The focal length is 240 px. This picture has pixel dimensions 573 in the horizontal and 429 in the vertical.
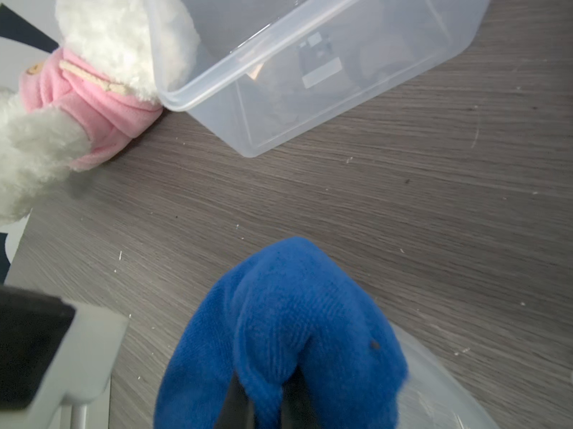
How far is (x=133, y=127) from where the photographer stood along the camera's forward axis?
0.849 feet

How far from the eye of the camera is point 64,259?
32.5 cm

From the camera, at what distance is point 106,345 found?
8.4cm

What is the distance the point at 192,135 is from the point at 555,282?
313mm

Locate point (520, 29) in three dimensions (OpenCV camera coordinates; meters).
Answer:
(0.157, -0.116, 0.170)

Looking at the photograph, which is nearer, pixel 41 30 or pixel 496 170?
pixel 496 170

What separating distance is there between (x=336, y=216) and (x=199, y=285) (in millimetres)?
145

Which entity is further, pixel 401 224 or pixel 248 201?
pixel 248 201

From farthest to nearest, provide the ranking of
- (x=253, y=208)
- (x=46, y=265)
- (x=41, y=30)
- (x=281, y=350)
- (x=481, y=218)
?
(x=41, y=30) → (x=46, y=265) → (x=253, y=208) → (x=481, y=218) → (x=281, y=350)

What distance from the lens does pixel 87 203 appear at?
1.072ft

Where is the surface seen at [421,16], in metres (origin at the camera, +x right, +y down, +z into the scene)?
(0.076, -0.105, 0.141)

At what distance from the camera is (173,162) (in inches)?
10.82

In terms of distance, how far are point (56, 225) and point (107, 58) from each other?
0.28 meters

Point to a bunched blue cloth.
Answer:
(289, 326)

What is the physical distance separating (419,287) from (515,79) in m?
0.14

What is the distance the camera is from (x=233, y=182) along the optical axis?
23.9 cm

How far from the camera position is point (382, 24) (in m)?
0.14

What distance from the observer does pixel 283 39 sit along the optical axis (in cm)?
12.1
